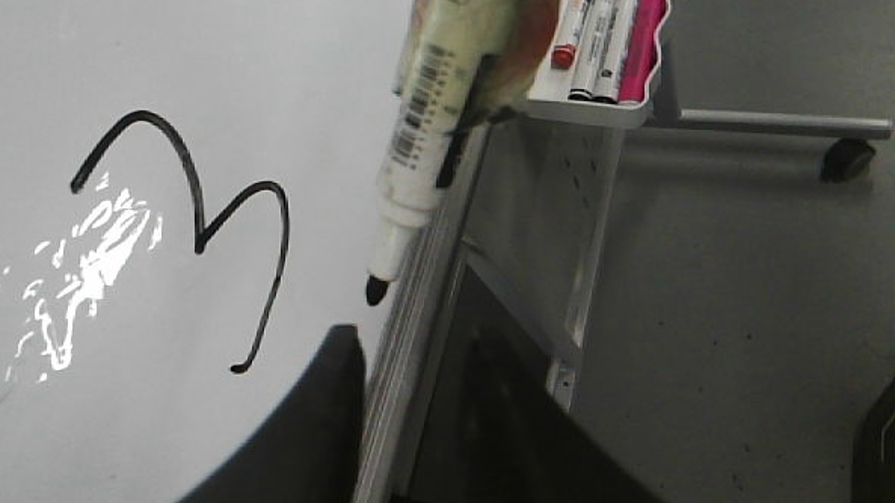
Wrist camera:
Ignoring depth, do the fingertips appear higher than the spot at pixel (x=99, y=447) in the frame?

Yes

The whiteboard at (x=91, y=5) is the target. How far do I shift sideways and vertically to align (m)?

Left 0.108 m, up 0.034 m

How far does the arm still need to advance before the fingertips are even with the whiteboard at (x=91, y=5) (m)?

0.164 m

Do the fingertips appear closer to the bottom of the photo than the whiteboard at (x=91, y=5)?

Yes

